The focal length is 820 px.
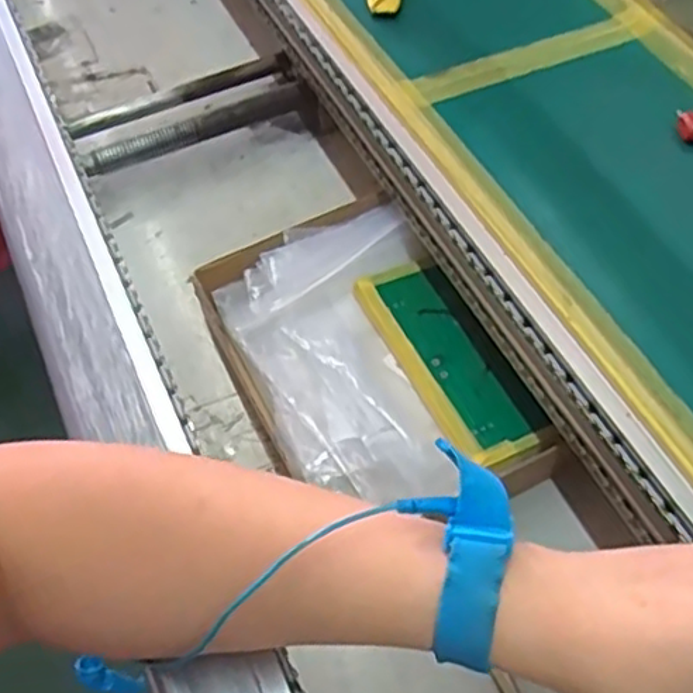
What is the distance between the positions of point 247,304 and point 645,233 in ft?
0.799

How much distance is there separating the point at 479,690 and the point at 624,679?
0.175 metres

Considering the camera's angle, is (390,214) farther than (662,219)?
Yes

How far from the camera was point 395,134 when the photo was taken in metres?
0.484

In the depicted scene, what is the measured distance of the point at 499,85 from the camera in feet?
1.607

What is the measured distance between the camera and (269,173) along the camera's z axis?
0.626 meters

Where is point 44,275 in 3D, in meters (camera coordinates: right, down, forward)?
(-0.156, -0.037, 0.426)

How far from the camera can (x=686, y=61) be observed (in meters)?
0.492

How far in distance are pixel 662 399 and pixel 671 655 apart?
0.145m

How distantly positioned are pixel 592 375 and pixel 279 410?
0.599ft

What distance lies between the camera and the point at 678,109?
0.472 m

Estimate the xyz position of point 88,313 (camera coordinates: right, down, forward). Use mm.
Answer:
(-129, -17, 412)

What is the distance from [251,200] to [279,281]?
0.124 meters

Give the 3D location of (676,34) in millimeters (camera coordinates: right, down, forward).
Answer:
(206, -195, 503)

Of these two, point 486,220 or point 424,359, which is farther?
point 424,359

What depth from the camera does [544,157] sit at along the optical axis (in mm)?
457

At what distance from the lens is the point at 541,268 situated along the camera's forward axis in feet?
1.352

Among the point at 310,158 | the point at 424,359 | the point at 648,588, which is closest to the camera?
the point at 648,588

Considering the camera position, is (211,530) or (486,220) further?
(486,220)

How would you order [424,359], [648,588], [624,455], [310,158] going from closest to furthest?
[648,588] < [624,455] < [424,359] < [310,158]

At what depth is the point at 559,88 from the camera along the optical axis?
1.591 ft

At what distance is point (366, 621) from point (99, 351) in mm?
194

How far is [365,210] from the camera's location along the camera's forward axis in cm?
53.7
